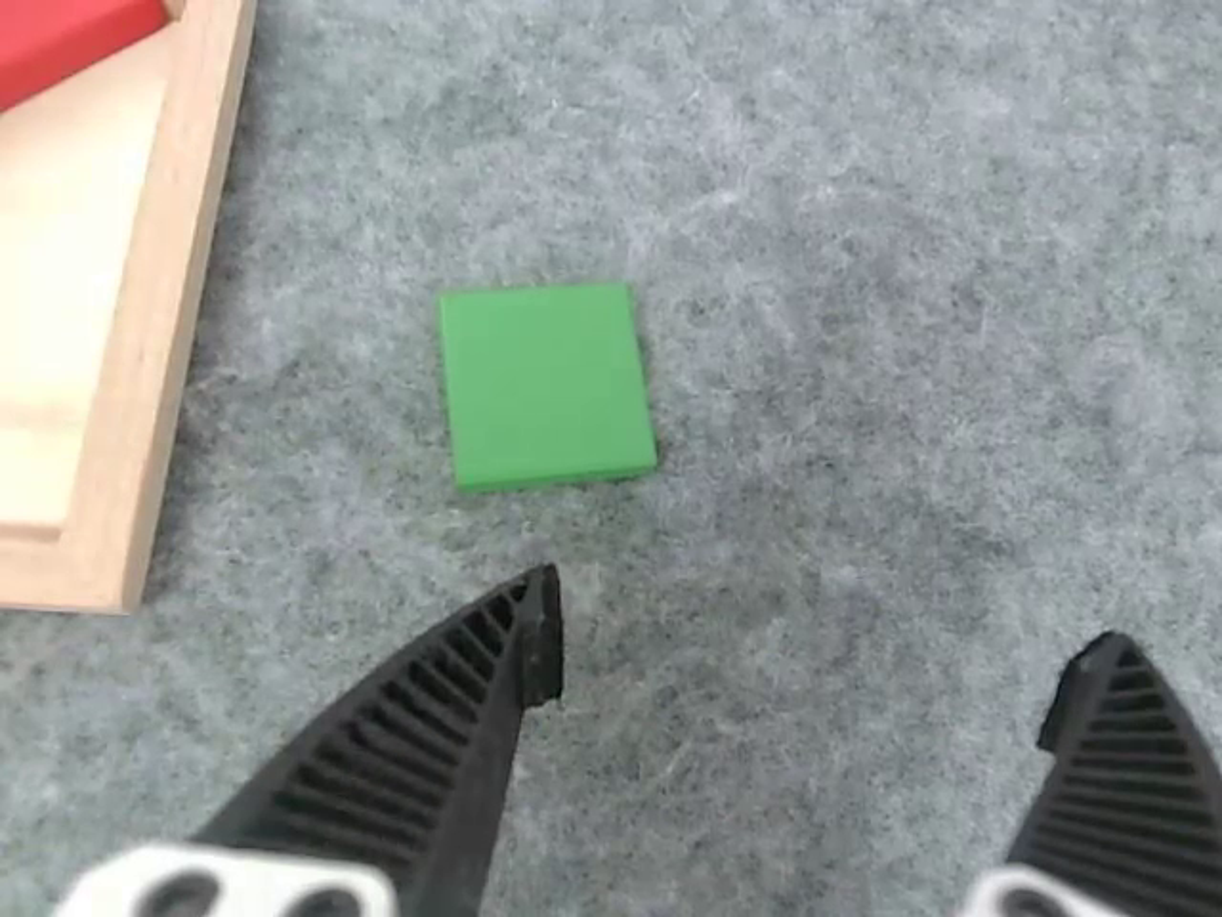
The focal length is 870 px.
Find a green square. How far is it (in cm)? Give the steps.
Location: (545, 383)
Edges: (446, 394), (643, 374)
Apparent size = sqrt((643 - 446)^2 + (394 - 374)^2) = 198 px
Physical size: about 3.6 cm
Depth = focal length * physical size / apparent size = 870 * 3.6 / 198 = 15.8 cm
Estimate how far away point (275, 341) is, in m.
0.16
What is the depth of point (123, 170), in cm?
15.8
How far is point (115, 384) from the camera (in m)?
0.14
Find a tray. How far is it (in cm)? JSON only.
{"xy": [121, 383], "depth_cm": 14.4}
